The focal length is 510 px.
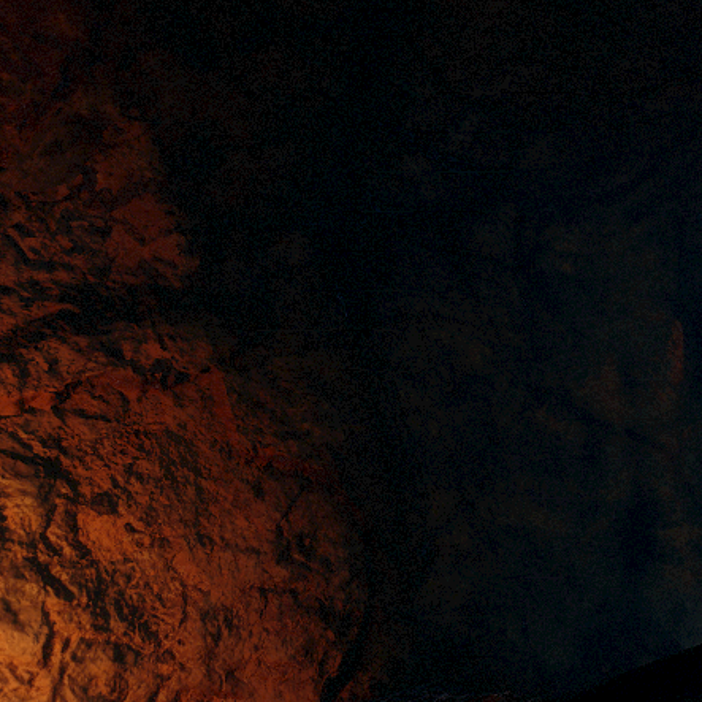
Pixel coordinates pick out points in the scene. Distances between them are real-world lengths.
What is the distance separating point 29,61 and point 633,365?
566 centimetres

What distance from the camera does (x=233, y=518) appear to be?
12.6 feet

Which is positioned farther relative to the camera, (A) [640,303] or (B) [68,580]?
(A) [640,303]

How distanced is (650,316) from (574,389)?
1.29m

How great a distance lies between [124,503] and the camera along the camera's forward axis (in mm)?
3821

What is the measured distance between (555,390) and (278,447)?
285 centimetres

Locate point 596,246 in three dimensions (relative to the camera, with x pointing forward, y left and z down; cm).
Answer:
(562, -280, -117)

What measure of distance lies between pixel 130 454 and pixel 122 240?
1763 millimetres

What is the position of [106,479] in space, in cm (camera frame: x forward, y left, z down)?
(387, 177, 96)

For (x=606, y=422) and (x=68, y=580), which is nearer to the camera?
(x=68, y=580)

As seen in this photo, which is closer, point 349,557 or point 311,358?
point 349,557

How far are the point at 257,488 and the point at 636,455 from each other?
3865 millimetres

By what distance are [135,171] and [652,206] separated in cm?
504

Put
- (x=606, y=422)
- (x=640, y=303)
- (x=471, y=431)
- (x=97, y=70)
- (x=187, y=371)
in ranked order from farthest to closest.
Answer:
(x=640, y=303), (x=606, y=422), (x=471, y=431), (x=187, y=371), (x=97, y=70)

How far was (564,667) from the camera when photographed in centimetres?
371

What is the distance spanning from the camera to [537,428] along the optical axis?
4796 millimetres

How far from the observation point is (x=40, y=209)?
4.28 meters

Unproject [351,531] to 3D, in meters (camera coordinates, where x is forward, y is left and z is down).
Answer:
(3.73, -0.01, 1.37)

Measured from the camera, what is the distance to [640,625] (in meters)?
4.48

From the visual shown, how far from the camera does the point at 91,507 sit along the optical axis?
3807 mm

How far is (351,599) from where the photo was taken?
11.3ft

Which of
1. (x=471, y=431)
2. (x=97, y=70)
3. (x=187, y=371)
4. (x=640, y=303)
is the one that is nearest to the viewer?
(x=97, y=70)

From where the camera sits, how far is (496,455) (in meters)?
4.51
